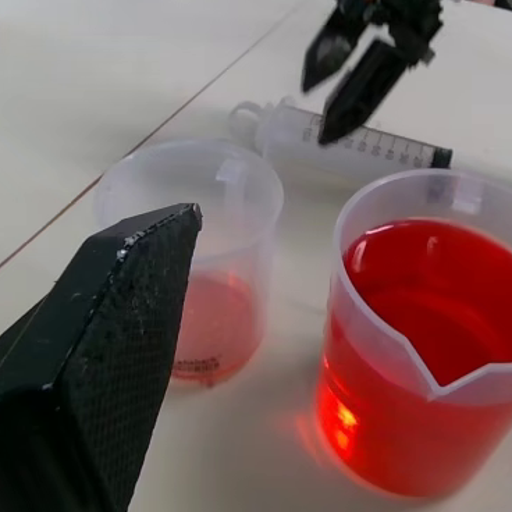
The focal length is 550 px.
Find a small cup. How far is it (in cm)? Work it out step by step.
Position in the image: (234, 187)
Edges: (161, 145), (259, 344)
Size in the image = sqrt((259 - 161)^2 + (344 - 145)^2) = 222 px
Real size: about 10.3 cm
Distance from the camera = focal length * real size / size in the image = 550 * 10.3 / 222 = 25.5 cm
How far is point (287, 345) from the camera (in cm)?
26.9
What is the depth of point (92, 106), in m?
0.403
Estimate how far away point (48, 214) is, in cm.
31.3
